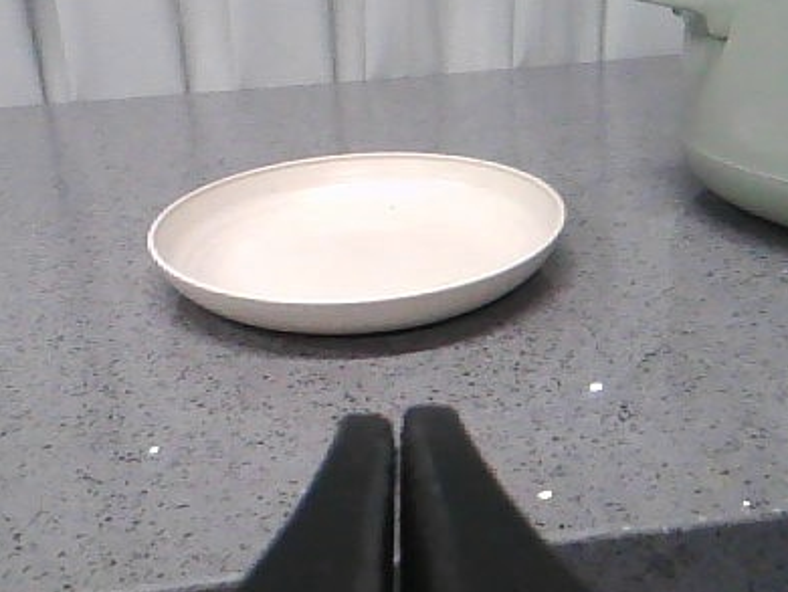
Q: Give the along-axis distance from the fingertip plane to the white plate. I need it in inches.
A: 14 in
Q: Where's the white plate relative to the claw, left or right?
A: Left
